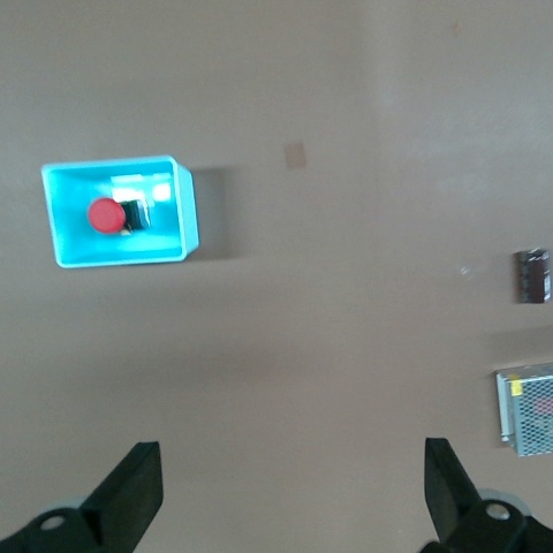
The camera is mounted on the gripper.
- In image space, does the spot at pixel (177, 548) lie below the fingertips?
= yes
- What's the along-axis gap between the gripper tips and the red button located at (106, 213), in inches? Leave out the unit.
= 12
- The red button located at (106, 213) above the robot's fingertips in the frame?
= yes
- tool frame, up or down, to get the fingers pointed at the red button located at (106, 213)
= up
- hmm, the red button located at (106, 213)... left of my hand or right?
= left
